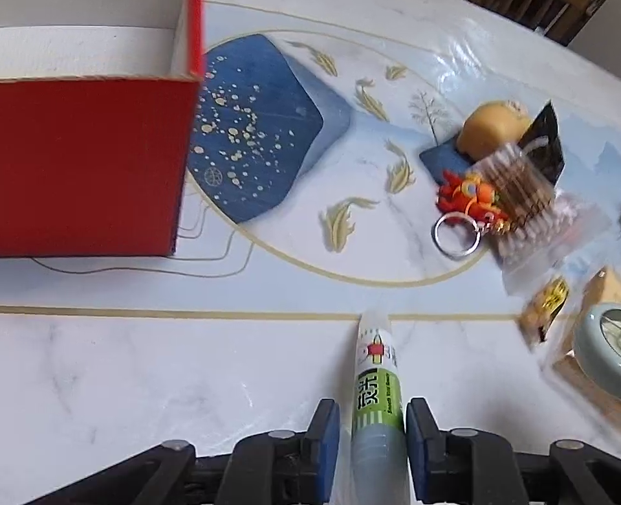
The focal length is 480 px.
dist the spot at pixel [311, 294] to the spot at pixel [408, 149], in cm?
15

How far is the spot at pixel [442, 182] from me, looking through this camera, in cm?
34

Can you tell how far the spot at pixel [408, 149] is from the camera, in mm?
345

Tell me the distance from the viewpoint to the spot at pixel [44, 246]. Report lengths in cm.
21

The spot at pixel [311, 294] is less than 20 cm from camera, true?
no

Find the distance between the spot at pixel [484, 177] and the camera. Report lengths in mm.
323

